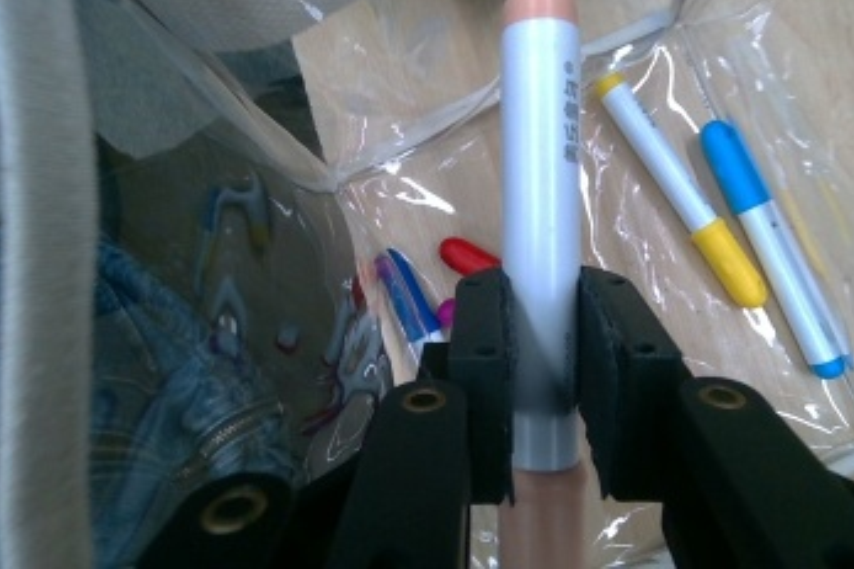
Give your best guess for how wide the blue-capped marker at (815, 326) is. Tell me briefly. It measures about 0.7 inches.
From the blue-capped marker at (815, 326), how far is the yellow-capped marker at (732, 267)? Tell me briefly. I'd say 1.9 inches.
Next: overall length of the blue-capped marker at (815, 326). Tell me briefly. Roughly 5.3 inches at its longest.
camera to the blue-capped marker at (815, 326) distance pls
Tell me briefly. 9.8 inches from the camera.
